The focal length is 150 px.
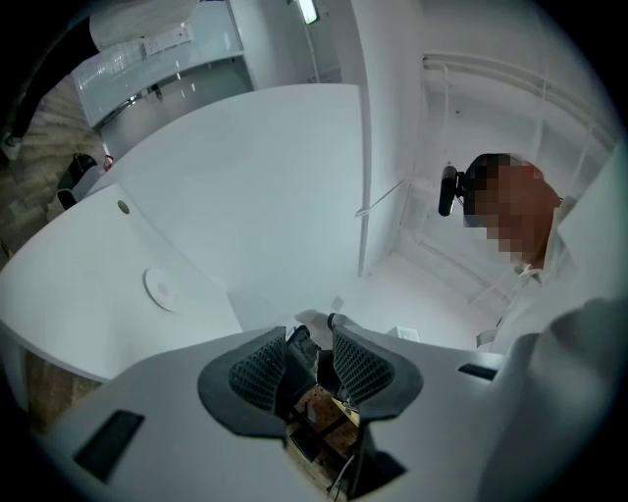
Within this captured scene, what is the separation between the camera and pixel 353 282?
2321mm

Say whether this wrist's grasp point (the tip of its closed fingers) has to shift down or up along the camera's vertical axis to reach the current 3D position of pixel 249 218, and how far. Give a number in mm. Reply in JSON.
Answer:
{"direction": "up", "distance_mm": 235}

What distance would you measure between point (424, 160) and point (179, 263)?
2609 millimetres

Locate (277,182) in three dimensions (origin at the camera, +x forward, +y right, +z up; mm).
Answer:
(755, -205, 377)

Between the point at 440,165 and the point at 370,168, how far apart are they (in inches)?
50.35

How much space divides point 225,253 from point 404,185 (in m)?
2.140

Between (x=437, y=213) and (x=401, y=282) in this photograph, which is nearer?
(x=437, y=213)

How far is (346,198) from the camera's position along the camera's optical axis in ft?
3.925

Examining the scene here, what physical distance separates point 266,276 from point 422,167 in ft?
7.579

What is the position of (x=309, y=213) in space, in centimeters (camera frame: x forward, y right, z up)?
(101.7, -3.6, 26.9)

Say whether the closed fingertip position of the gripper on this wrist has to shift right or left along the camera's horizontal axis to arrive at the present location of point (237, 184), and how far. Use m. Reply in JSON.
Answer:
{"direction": "left", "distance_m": 0.376}

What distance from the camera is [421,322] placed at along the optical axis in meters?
1.847

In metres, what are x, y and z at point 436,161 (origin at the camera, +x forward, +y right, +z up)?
(1.430, 1.580, 1.179)

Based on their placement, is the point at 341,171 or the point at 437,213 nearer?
the point at 341,171

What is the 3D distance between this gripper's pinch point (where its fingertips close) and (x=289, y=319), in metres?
1.689

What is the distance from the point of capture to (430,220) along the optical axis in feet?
6.200

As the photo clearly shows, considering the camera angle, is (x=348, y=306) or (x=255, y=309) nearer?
(x=255, y=309)

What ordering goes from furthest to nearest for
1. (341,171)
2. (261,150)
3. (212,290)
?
1. (341,171)
2. (212,290)
3. (261,150)

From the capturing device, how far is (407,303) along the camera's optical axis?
2.046 m

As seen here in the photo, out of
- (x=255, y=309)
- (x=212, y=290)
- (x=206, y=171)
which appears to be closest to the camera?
(x=206, y=171)

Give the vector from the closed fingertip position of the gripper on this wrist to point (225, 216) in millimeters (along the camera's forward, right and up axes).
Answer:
(552, -454, 230)

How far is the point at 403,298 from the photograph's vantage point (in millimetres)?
2100

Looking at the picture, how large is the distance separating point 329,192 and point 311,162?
275 mm

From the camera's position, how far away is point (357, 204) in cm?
134.2

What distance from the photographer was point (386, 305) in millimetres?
2081

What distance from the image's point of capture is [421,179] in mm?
1697

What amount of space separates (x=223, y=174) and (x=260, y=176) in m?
0.185
